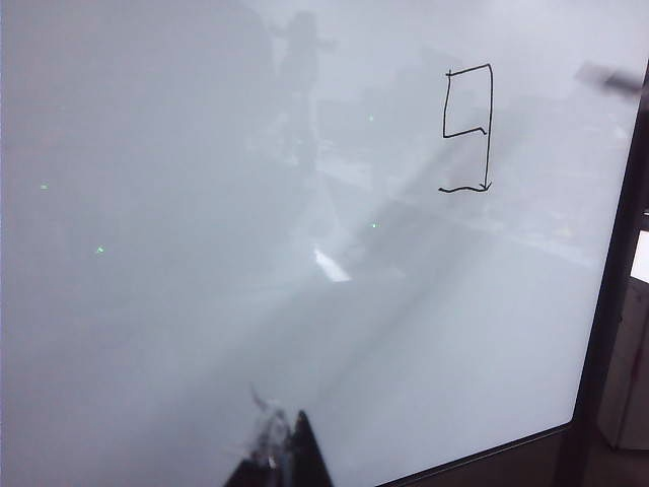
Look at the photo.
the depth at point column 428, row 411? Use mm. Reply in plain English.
The distance from the camera to point column 428, row 411 is 595 millimetres.

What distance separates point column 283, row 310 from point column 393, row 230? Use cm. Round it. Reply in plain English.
A string stretched from point column 283, row 310 to point column 393, row 230 would measure 14 centimetres.

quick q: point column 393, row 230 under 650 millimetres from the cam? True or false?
True

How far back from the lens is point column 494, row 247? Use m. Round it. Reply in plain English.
The range from the camera to point column 494, row 247 is 0.55 metres.

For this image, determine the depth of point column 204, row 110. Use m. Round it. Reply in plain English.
Point column 204, row 110 sits 0.37 metres from the camera.

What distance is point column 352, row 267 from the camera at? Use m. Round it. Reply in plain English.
Seen from the camera, point column 352, row 267 lies at a depth of 0.48 metres.

